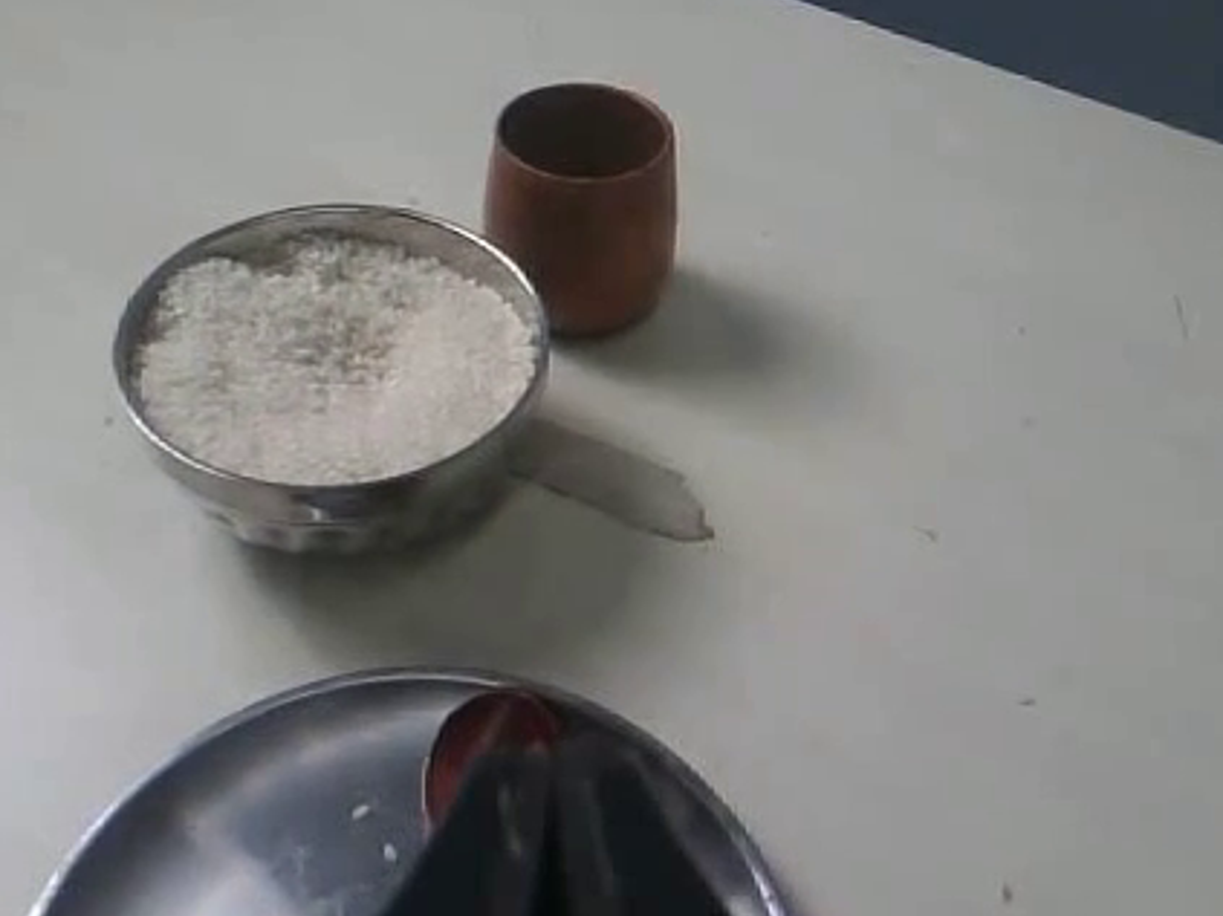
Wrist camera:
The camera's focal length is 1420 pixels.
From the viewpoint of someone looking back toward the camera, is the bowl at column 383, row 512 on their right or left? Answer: right
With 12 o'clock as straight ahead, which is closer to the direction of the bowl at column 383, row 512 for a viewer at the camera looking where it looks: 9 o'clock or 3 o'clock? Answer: 9 o'clock
